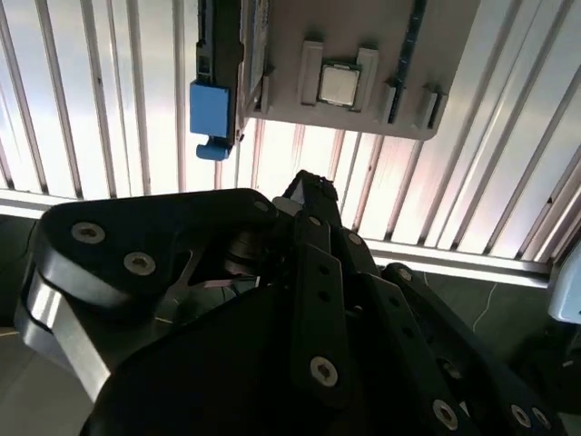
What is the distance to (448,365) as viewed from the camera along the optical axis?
0.096m

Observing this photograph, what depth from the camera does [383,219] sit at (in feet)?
1.335

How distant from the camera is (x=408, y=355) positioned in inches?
2.98

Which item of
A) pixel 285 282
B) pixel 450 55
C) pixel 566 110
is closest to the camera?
pixel 285 282

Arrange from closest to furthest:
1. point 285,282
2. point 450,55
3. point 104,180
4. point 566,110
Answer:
point 285,282 → point 450,55 → point 566,110 → point 104,180

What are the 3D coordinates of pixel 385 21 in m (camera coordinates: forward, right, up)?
(0.296, 0.080, 0.162)

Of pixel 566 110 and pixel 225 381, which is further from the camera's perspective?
pixel 566 110

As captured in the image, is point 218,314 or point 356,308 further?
point 356,308

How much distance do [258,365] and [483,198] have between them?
39.0 centimetres

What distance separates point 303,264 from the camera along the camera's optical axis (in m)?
0.091

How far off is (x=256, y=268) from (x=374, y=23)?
27.0 centimetres

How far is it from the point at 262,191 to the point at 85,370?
33.5 cm

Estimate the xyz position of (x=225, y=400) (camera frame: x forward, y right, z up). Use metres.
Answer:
(0.059, -0.010, -0.030)

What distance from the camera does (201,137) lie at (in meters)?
0.367

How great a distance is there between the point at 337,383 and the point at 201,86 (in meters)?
0.164

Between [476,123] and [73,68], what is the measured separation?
388mm

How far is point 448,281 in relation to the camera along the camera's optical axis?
5.043 feet

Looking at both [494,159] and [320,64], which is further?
[494,159]

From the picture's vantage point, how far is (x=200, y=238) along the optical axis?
95 millimetres

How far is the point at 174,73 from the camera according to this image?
336 millimetres

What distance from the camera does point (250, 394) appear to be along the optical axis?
6.1 cm

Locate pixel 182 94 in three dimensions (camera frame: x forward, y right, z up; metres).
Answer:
(0.346, -0.103, 0.118)
